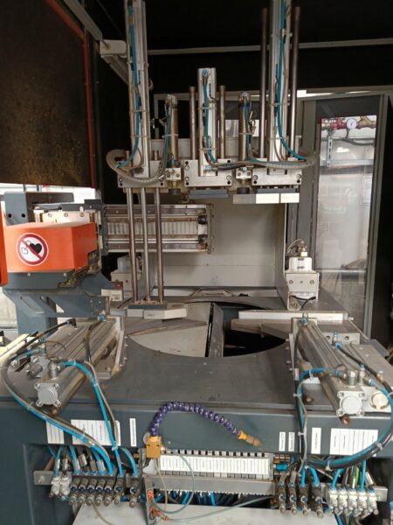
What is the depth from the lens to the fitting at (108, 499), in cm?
99.7
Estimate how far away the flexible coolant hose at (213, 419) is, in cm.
92.1
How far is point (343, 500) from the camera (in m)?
0.996
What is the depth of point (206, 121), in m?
1.104
